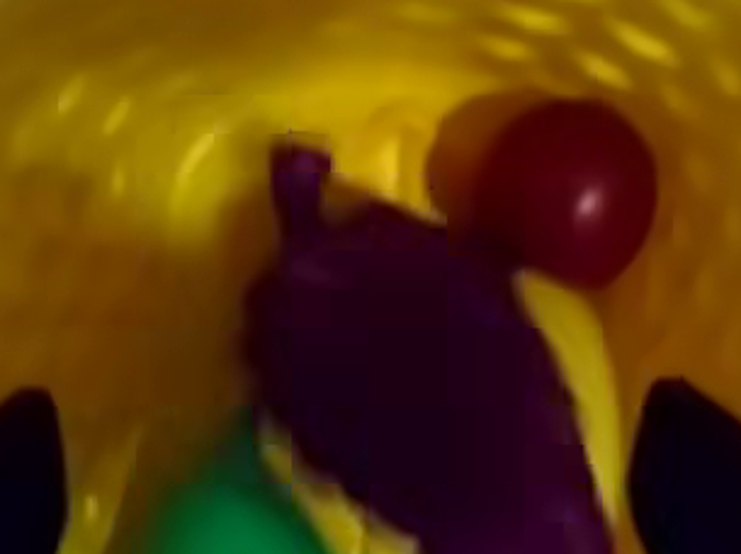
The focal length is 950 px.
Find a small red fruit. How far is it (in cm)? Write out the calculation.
Location: (569, 188)
Endpoints: (489, 145), (647, 231)
Size in pixels = sqrt((647 - 489)**2 + (231 - 145)**2) = 180 px
True size ~ 4.8 cm
Distance from the camera = focal length * true size / size in pixels = 950 * 4.8 / 180 = 25.3 cm
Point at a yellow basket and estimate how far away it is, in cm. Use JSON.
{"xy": [125, 71], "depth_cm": 21.6}
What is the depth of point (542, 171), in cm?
23.7
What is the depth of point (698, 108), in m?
0.214
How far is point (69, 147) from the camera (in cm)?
21.1
